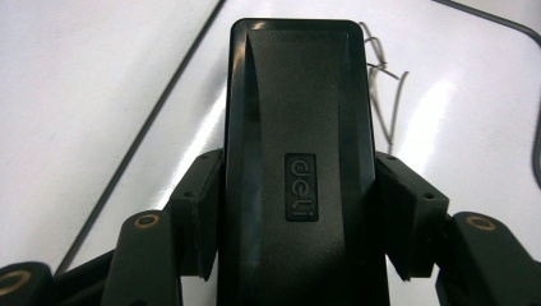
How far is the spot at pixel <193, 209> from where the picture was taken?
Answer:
From the lens, the spot at pixel <193, 209> is about 2.5 in away.
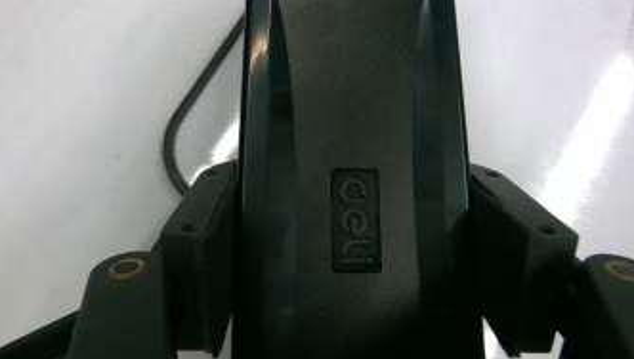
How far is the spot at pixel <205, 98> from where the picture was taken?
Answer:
From the lens, the spot at pixel <205, 98> is about 5.0 in away.
